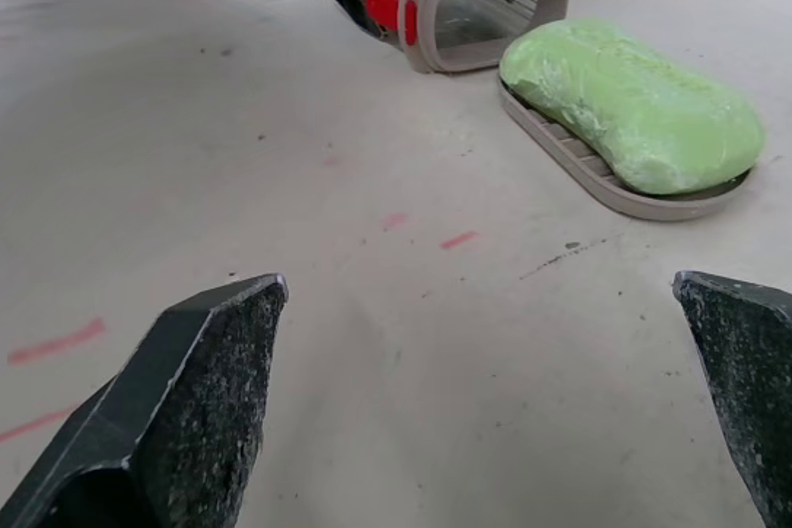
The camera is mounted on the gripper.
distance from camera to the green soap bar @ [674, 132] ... 0.159 m.
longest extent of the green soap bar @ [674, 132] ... 0.087 m.
